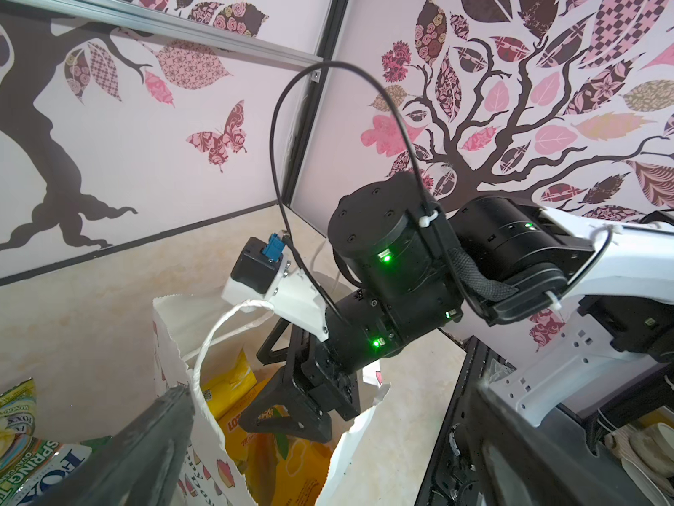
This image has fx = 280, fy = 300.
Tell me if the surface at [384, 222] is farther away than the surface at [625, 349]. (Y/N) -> N.
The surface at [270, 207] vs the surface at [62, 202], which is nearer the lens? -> The surface at [62, 202].
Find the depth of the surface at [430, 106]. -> 27.1 inches.
